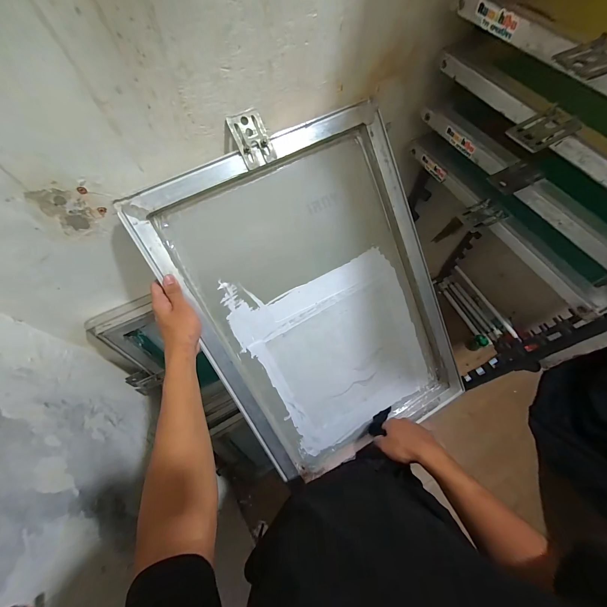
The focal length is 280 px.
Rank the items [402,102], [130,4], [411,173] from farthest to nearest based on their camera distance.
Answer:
[411,173] > [402,102] > [130,4]

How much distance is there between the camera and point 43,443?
465 mm

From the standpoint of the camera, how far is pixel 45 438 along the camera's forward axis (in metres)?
0.47

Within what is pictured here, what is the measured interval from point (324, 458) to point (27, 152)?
2.361 feet

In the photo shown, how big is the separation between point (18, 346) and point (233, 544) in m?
1.09

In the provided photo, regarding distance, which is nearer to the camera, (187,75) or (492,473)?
(187,75)

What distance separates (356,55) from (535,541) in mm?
739

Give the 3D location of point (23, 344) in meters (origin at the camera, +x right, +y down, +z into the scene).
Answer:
(-0.526, 0.077, 0.525)

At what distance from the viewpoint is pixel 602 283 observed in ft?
1.42

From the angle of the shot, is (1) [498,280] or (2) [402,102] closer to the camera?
(2) [402,102]

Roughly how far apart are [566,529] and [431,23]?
66.64 inches

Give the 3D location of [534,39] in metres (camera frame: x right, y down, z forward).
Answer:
(0.288, -0.328, 0.347)

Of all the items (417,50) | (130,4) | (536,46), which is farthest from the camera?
(417,50)

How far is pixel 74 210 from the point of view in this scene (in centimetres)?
42.8

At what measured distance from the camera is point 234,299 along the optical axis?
0.50 m

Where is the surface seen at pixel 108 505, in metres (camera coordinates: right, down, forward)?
(-0.361, 0.375, 0.518)

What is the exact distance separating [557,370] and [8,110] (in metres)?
1.89

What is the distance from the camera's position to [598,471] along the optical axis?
3.646 feet

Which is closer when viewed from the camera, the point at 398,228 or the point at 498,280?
the point at 398,228

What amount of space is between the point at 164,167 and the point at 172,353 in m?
0.29

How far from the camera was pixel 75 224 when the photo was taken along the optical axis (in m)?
0.45

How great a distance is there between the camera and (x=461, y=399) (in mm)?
1385

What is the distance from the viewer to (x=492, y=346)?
1.45 meters
